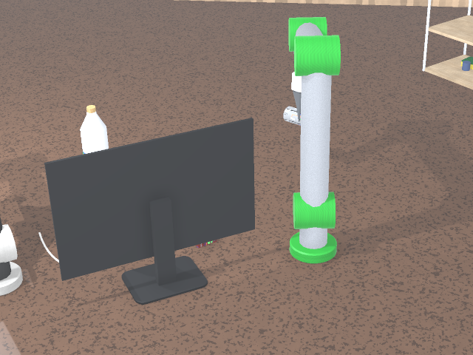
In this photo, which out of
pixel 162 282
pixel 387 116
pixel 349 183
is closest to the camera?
pixel 162 282

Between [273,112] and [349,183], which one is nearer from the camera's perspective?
[349,183]

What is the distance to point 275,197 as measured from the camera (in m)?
2.928

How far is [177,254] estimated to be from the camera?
2634 millimetres

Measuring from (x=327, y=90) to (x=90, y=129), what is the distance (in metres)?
0.889

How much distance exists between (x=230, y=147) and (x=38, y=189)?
91.6 cm

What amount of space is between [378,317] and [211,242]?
60.3cm

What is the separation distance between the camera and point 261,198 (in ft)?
9.586

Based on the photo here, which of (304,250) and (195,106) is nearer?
(304,250)

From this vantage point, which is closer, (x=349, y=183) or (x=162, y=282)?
(x=162, y=282)

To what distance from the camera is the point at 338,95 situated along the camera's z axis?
12.047 feet

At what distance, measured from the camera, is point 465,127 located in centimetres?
336.9

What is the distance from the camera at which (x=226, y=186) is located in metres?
2.460

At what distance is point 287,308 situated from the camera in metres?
2.385

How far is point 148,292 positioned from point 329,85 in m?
0.776

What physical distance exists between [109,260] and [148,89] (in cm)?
151.2

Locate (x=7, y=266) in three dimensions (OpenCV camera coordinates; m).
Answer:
(-0.660, 0.257, 2.483)

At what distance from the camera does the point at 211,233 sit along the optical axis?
250.9 cm

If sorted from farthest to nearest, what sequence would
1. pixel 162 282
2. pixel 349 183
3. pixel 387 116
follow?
pixel 387 116
pixel 349 183
pixel 162 282

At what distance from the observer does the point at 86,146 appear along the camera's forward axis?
288.8 centimetres

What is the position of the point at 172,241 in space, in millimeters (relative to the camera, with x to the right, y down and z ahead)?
(-180, 180, 2429)

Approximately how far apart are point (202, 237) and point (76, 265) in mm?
376

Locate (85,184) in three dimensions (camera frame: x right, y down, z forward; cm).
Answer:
(-39.7, 1.8, 226.3)
